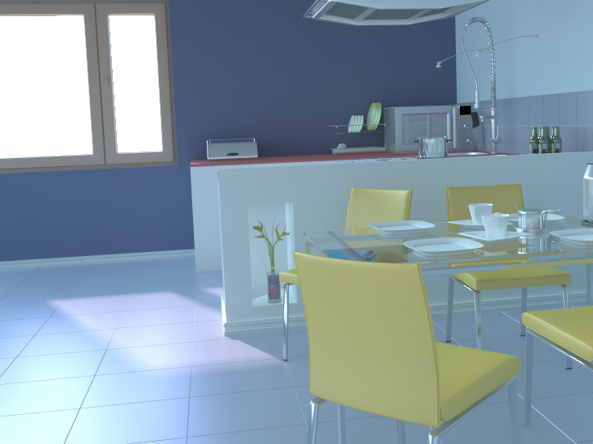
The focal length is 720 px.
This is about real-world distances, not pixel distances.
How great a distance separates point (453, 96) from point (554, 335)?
3.95m

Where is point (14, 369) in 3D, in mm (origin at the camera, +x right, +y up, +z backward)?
(-1199, -625, -3177)

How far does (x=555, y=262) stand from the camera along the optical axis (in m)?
2.15

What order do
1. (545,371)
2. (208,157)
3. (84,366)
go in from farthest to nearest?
(208,157)
(84,366)
(545,371)

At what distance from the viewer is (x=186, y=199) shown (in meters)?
5.59

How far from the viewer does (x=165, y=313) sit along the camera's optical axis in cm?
397

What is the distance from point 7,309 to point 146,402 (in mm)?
1910

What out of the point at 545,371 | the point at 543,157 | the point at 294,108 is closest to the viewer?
the point at 545,371

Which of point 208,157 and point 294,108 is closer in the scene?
point 208,157

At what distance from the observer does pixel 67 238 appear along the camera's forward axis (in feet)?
18.1

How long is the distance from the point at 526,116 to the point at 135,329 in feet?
8.79

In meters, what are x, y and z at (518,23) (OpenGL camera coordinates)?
(1.43, 1.28, -4.51)

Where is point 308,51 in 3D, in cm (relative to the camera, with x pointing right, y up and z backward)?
(9, 133, -556)

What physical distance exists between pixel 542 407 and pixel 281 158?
3.24 meters

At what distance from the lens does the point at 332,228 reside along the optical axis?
11.5 feet

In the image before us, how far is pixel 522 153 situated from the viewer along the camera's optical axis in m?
4.55

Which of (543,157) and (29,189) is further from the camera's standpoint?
(29,189)

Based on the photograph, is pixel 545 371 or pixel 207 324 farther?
pixel 207 324

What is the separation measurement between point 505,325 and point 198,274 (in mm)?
2296

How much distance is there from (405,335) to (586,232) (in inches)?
43.4

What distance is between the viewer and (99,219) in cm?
553

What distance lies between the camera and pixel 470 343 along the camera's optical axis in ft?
10.4

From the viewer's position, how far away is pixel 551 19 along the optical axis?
13.4 ft
